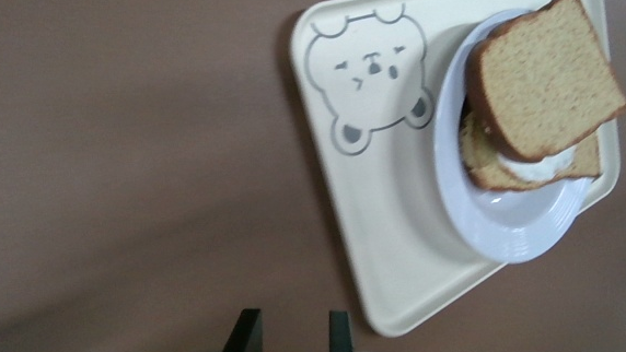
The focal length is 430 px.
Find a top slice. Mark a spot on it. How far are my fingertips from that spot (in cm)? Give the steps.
Where the fingertips would meet: at (295, 349), depth ≈ 16.4 cm
Top slice: at (543, 89), depth ≈ 33.5 cm
Ahead = object depth - fingertip depth = 33.5 - 16.4 = 17.1 cm
Right of the fingertips ≈ 18.6 cm
Down from the fingertips ≈ -14.2 cm
Distance = √(ahead² + right² + down²) = √(17.1² + 18.6² + (-14.2)²) = 29.0 cm
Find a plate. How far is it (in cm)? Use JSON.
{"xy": [511, 227], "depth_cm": 39.7}
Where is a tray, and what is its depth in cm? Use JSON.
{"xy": [412, 264], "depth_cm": 36.5}
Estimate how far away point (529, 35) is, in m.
0.333
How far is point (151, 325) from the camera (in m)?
0.265
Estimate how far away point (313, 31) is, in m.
0.299
